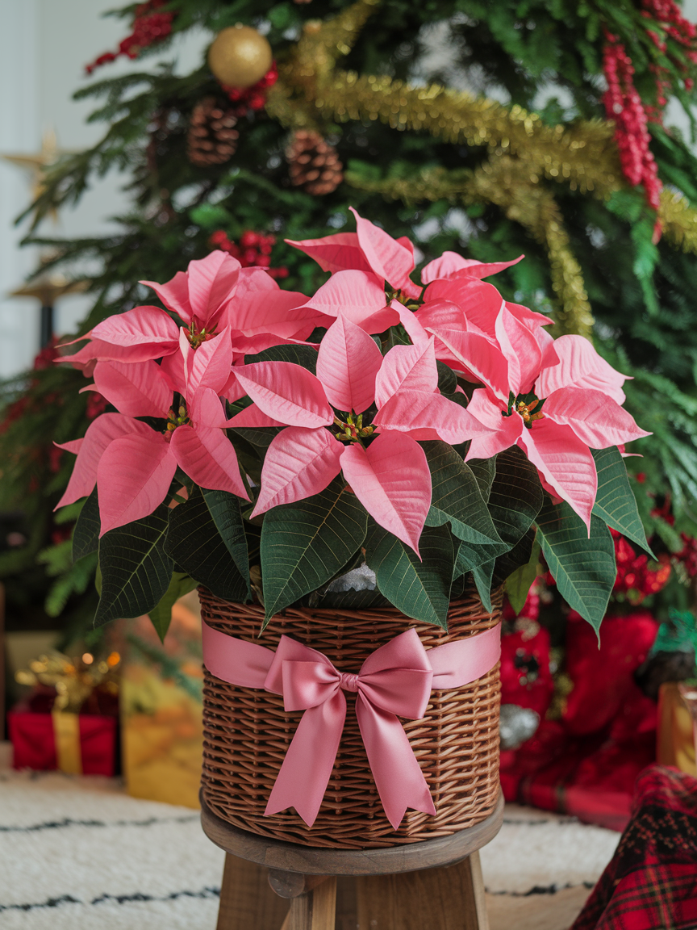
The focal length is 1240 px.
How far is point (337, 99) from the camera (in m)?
1.470
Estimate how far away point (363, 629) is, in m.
0.935
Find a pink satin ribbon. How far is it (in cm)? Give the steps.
Location: (375, 707)
Edges: (211, 673), (495, 662)
Size in pixels = sqrt((495 - 211)**2 + (673 - 662)**2) = 284 px
True size ~ 21.2 cm
Depth = focal length * true size / size in pixels = 1240 * 21.2 / 284 = 92.6 cm
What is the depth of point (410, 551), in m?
0.897
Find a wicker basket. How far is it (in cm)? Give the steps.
Location: (350, 785)
Edges: (206, 723), (498, 746)
Size in pixels = sqrt((498 - 206)**2 + (746 - 723)**2) = 293 px
True size ~ 22.6 cm
Depth = focal length * true size / size in pixels = 1240 * 22.6 / 293 = 95.6 cm
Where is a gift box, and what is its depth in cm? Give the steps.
Location: (164, 709)
Edges: (162, 800), (177, 603)
Size in pixels = sqrt((177 - 162)**2 + (800 - 603)**2) = 198 px
True size ~ 24.6 cm
Depth = focal length * true size / size in pixels = 1240 * 24.6 / 198 = 154.1 cm
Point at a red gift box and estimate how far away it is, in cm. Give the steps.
Location: (62, 739)
Edges: (7, 726), (115, 751)
Size in pixels = sqrt((115 - 7)**2 + (751 - 726)**2) = 111 px
True size ~ 14.8 cm
Depth = focal length * true size / size in pixels = 1240 * 14.8 / 111 = 165.3 cm
